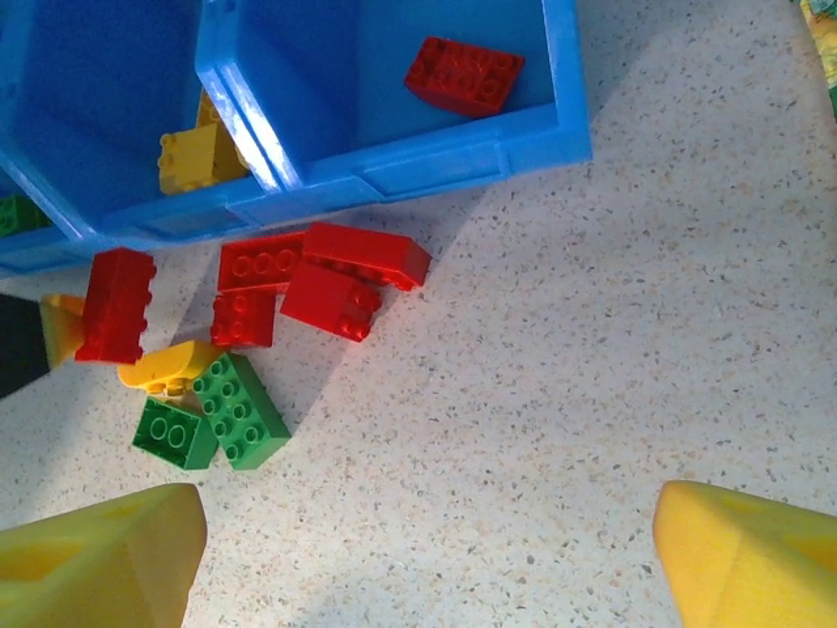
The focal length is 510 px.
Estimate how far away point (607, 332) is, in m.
0.25
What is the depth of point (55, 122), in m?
0.30
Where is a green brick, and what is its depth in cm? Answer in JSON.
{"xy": [245, 419], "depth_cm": 29.0}
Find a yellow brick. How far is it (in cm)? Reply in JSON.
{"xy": [161, 372], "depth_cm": 30.5}
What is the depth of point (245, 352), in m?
0.33
